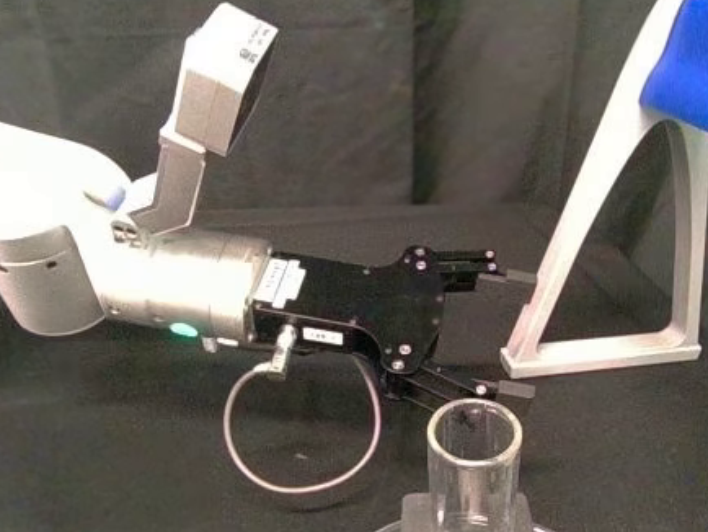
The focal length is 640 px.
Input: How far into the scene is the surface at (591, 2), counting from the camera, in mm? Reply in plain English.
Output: I'd say 695 millimeters.
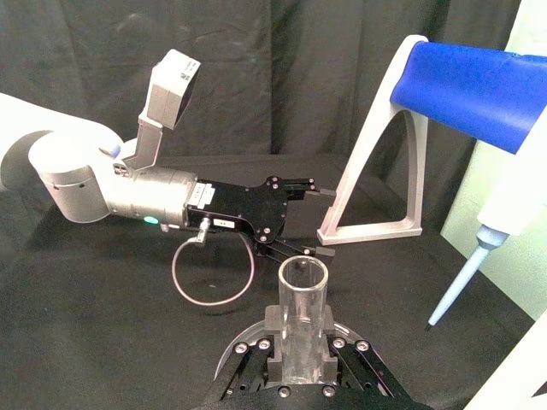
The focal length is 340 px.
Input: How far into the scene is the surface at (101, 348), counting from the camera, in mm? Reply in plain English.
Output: I'd say 319 millimeters.
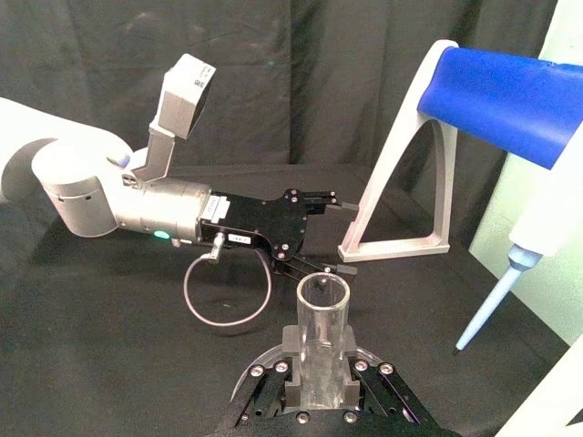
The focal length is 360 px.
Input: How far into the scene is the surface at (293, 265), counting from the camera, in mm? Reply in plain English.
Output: I'd say 317 millimeters.
